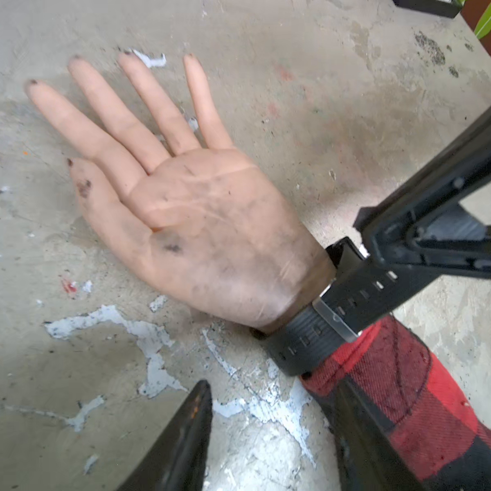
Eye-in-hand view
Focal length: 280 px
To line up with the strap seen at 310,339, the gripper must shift right.
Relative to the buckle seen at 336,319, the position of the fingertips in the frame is lower.
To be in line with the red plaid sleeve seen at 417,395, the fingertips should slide 6 cm right.
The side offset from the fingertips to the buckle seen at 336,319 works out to 3 cm right.
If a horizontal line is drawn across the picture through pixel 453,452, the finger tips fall above it.
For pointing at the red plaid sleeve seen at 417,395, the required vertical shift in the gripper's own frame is down.
